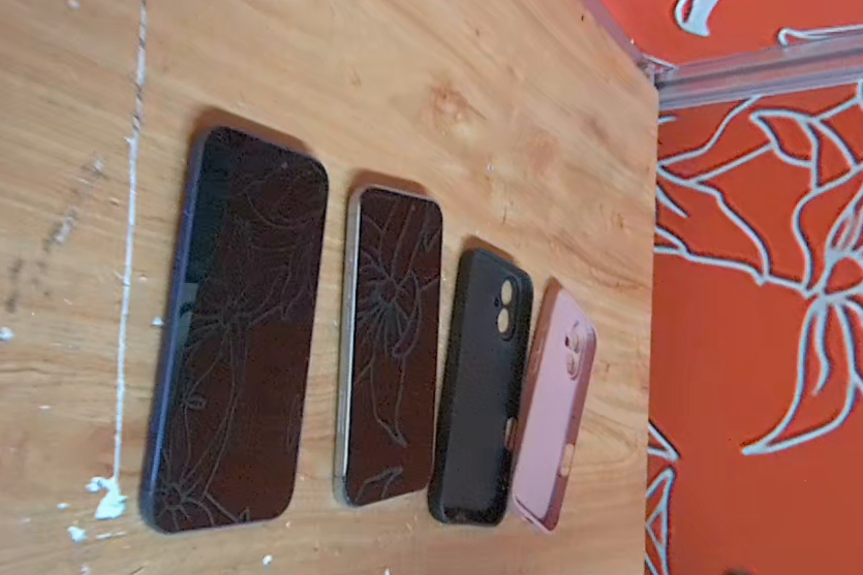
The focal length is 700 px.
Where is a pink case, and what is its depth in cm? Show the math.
Location: (564, 342)
Endpoints: (528, 521), (574, 299)
Apparent span = √((574 − 528)² + (521 − 299)²) = 227 px
True span ≈ 15.4 cm
Depth = focal length × true span / apparent span = 700 × 15.4 / 227 = 47.5 cm
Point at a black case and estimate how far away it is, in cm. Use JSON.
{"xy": [482, 359], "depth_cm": 42.9}
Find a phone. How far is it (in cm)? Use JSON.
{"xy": [227, 419], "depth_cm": 27.7}
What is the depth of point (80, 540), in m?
0.236
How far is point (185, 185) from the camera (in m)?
0.272
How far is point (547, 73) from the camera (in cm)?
52.7
